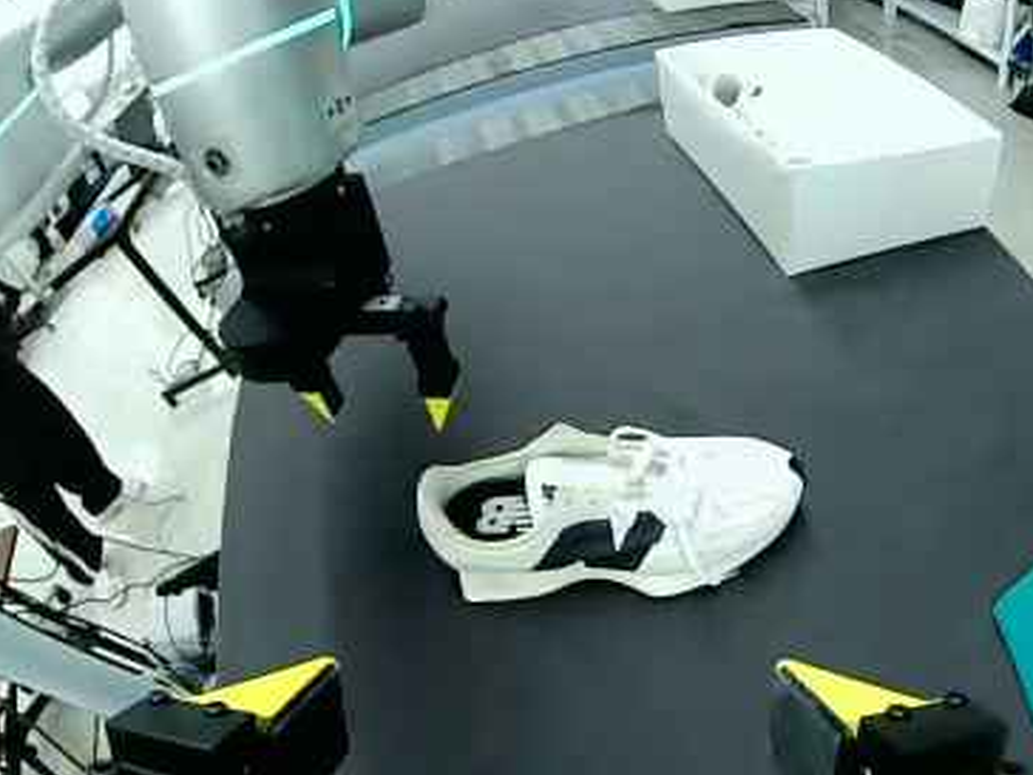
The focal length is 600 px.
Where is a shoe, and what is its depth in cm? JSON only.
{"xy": [603, 506], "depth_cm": 40.5}
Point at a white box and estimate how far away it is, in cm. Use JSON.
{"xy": [830, 140], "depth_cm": 65.3}
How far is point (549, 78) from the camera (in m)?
1.105
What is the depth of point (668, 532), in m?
0.409
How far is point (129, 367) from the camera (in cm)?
229.5
